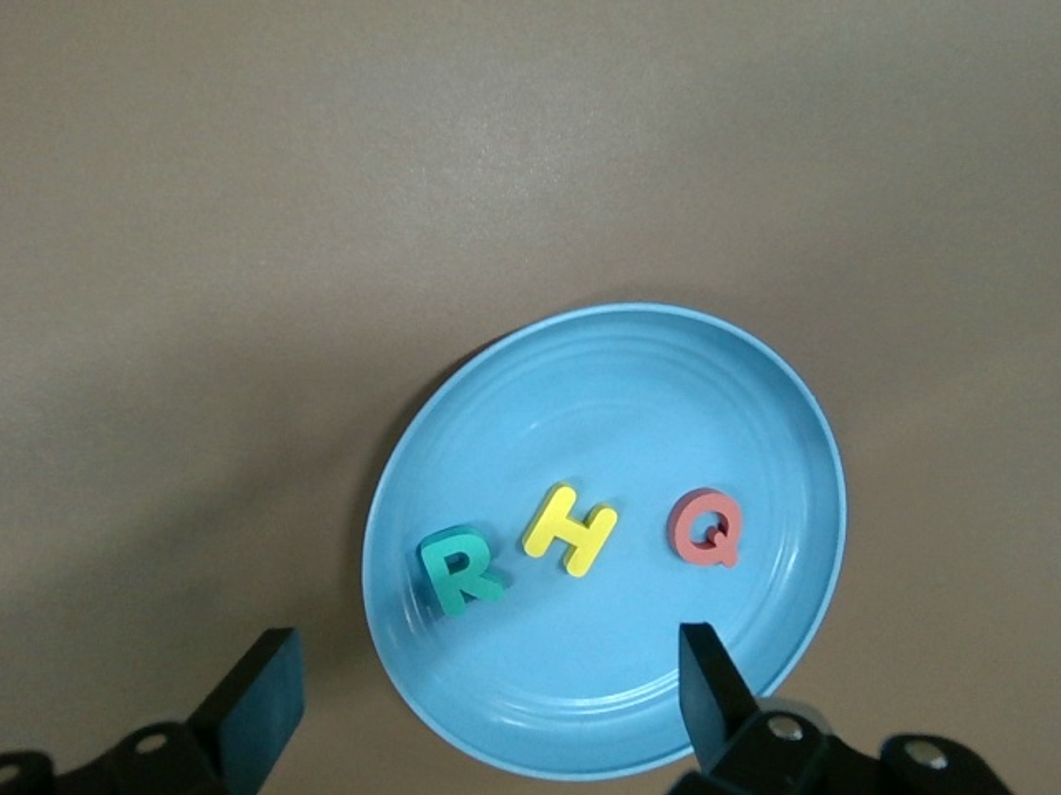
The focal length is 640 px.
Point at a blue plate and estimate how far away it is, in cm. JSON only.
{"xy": [639, 404], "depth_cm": 26.1}
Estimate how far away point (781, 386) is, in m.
0.255
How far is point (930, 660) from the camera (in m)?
0.327
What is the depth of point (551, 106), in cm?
23.6
